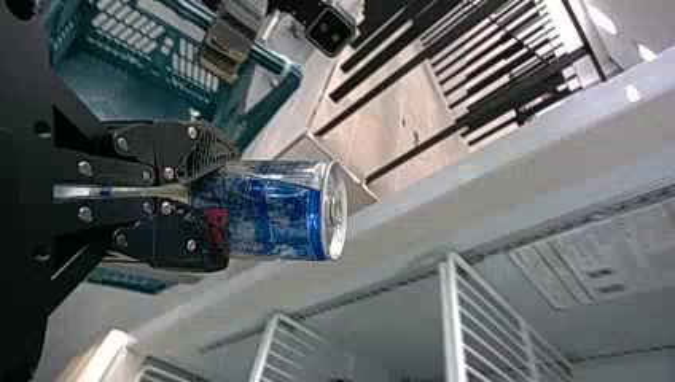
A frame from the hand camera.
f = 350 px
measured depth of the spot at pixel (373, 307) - 18.2 in
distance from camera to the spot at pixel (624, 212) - 11.6 in
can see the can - 1
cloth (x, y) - cloth not visible
